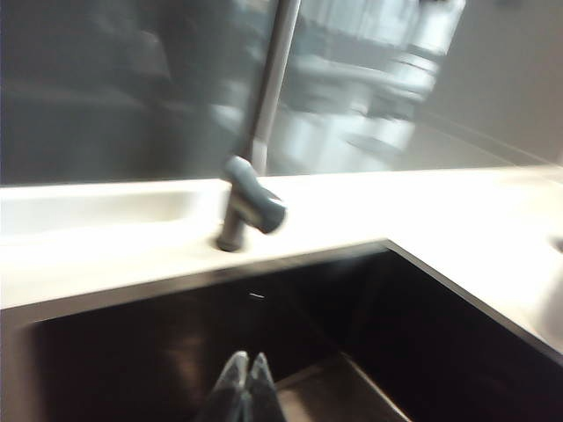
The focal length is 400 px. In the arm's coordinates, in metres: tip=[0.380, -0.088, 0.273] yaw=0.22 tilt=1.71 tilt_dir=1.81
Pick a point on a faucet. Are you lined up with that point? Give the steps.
Faucet: at (255, 149)
Going straight down, the gripper lands: below the image
Gap right in the image ≈ -0.027 m
Gap up in the image ≈ 0.370 m
Image right, in the arm's axes = (cos(yaw), sin(yaw)) = (cos(0.22), sin(0.22)) = (0.976, 0.218)
Image up, in the arm's axes = (-sin(yaw), cos(yaw)) = (-0.218, 0.976)
Move = gap right * image right + gap up * image up = -0.027 * (0.976, 0.218) + 0.370 * (-0.218, 0.976) = (-0.107, 0.355) m
Goal = tip + move = (0.380, -0.088) + (-0.107, 0.355) = (0.273, 0.267) m
Length of the move = sqrt((-0.107)^2 + 0.355^2) = 0.371 m
Lined up (within 0.02 m)? 0.371 >= 0.02, so no
